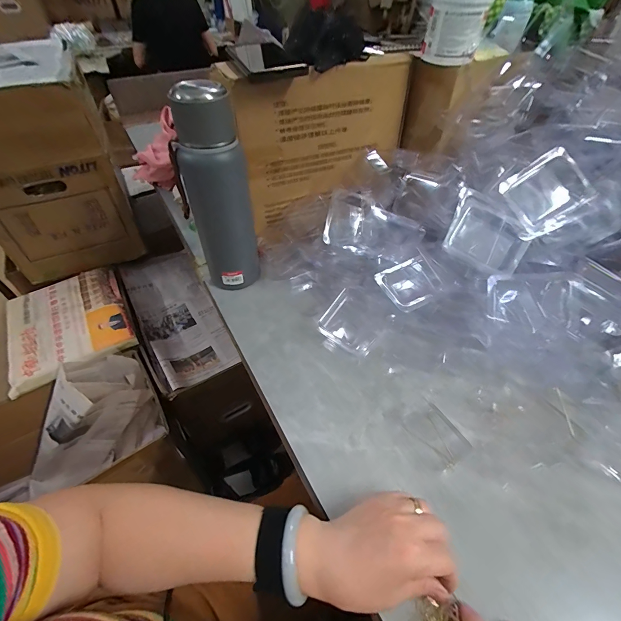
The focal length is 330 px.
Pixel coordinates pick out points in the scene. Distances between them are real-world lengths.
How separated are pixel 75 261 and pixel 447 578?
1.19 m

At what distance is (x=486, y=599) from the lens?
284 mm

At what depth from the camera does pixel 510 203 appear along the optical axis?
44.8 cm

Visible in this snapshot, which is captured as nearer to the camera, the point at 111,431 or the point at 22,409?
the point at 22,409

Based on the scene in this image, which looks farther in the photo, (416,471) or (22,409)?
(22,409)

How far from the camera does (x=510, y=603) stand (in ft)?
0.93

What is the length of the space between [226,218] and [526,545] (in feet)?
1.65

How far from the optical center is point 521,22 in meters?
0.48

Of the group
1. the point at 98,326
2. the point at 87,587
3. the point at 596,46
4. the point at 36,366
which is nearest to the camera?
the point at 87,587

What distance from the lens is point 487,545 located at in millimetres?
312

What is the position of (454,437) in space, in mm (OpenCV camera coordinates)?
(164, 145, 373)

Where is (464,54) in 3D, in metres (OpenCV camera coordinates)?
(0.213, -0.355, 0.456)

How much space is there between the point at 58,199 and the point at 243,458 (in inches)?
36.72

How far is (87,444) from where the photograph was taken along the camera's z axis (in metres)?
0.93

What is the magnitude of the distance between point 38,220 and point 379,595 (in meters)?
1.13

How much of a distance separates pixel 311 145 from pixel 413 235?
0.723 feet

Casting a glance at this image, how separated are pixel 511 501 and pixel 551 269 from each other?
0.962 ft

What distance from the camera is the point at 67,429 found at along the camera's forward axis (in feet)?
2.63

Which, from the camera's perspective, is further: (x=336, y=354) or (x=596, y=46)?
(x=596, y=46)

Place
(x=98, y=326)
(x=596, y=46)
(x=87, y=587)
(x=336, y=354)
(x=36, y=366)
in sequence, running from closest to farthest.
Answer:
(x=87, y=587), (x=336, y=354), (x=596, y=46), (x=36, y=366), (x=98, y=326)

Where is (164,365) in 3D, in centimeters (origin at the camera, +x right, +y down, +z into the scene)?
(-37.8, 14.2, 84.8)

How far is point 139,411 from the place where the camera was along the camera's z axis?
965 millimetres

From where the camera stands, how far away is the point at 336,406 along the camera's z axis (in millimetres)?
403
